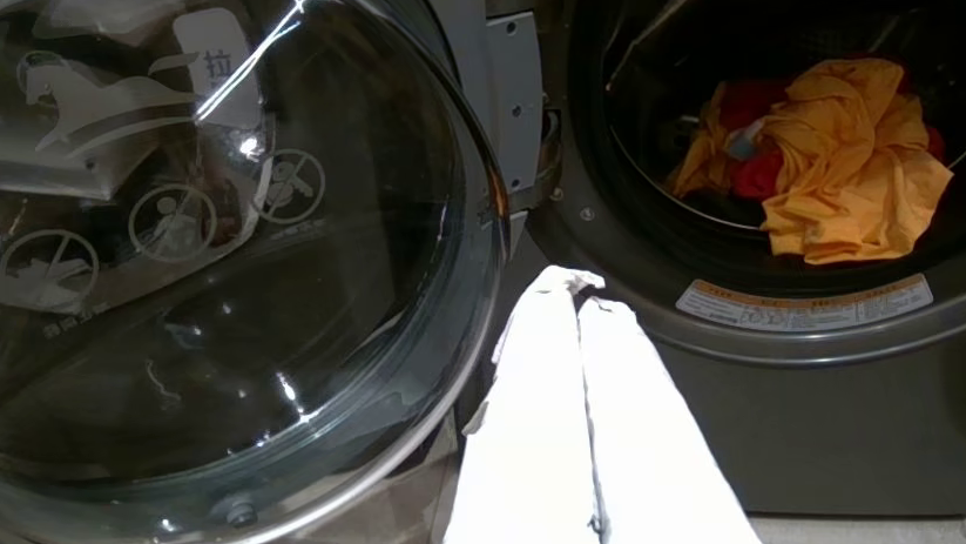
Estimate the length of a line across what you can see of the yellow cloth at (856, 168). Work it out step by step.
True size ≈ 20.4 cm
Endpoints: (851, 60), (861, 260)
Apparent size = sqrt((861 - 851)^2 + (260 - 60)^2) = 200 px
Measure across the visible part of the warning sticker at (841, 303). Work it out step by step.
True size ≈ 24.3 cm
Endpoints: (679, 308), (932, 301)
Apparent size = sqrt((932 - 679)^2 + (308 - 301)^2) = 253 px
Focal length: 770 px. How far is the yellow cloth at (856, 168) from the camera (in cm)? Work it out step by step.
Depth = focal length * true size / apparent size = 770 * 20.4 / 200 = 78.5 cm
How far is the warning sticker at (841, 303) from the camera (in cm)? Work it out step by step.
Depth = focal length * true size / apparent size = 770 * 24.3 / 253 = 74.0 cm
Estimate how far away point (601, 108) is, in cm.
63.9
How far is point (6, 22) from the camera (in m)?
0.352
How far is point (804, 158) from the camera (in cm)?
78.2
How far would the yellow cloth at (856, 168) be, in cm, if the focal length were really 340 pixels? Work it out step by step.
Depth = focal length * true size / apparent size = 340 * 20.4 / 200 = 34.7 cm
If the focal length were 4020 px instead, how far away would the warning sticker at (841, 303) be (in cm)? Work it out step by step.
Depth = focal length * true size / apparent size = 4020 * 24.3 / 253 = 386.1 cm
